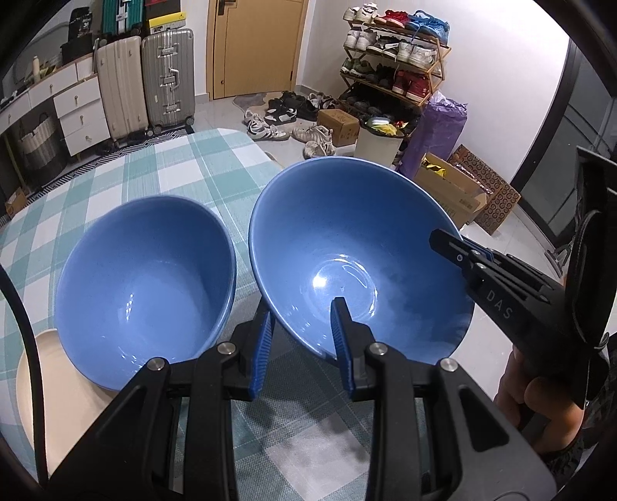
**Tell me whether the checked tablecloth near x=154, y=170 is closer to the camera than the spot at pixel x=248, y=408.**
No

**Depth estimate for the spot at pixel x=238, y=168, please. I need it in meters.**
Approx. 0.426 meters

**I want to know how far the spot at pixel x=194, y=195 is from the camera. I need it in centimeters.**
Approx. 36.5 centimeters

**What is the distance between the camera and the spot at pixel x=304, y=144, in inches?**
Approx. 60.1 inches

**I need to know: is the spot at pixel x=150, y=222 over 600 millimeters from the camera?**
No

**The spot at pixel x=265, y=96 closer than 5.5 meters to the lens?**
Yes

